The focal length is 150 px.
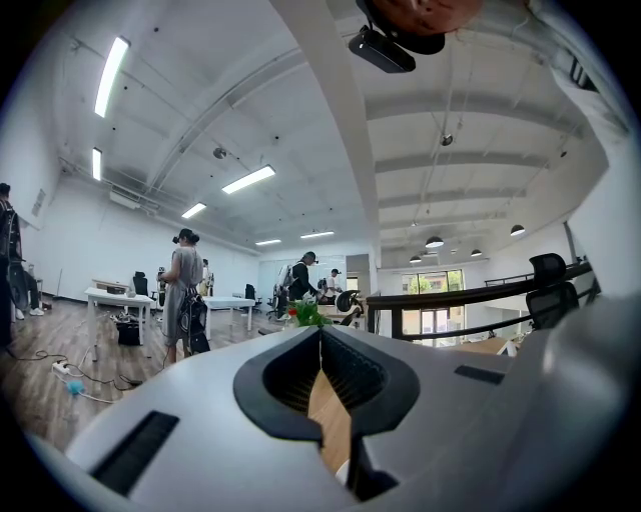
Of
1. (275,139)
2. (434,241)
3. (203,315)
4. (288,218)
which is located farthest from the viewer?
(288,218)

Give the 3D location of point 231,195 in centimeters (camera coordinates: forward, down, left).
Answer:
(399.9, -176.0, 263.9)

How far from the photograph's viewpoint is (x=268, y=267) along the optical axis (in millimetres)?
6680

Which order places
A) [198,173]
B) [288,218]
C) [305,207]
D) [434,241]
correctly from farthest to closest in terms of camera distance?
[288,218], [305,207], [434,241], [198,173]

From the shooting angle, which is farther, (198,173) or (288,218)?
(288,218)

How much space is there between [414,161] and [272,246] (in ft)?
20.040

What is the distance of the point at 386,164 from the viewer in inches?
121.07

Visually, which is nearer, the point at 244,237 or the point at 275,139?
the point at 275,139

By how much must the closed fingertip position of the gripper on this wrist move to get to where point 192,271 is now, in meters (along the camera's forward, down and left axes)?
(1.225, 0.134, 1.367)

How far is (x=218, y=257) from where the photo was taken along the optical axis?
17.634 feet

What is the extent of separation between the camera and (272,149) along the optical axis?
264.2cm

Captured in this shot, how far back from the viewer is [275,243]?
22.182 ft

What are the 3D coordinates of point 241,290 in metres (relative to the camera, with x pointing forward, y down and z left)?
(6.176, 1.619, 3.460)

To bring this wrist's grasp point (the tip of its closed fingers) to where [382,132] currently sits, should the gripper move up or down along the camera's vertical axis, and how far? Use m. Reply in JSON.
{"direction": "up", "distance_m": 2.351}

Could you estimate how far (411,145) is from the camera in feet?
8.103

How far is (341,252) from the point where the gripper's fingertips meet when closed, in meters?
5.938

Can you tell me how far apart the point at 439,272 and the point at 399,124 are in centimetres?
666.1

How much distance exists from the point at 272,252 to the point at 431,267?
7.360 meters

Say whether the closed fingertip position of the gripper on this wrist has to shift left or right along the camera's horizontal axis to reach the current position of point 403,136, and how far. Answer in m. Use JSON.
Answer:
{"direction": "right", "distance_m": 1.612}

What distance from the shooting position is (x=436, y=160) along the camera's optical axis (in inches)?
82.28

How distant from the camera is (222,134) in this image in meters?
2.094

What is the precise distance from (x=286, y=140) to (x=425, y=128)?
265.5cm

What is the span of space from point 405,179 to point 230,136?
4145 millimetres

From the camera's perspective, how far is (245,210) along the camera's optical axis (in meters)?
4.892

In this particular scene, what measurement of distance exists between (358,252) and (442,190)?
3.614 metres

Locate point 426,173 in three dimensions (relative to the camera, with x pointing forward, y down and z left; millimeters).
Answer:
(3144, -2071, -2714)
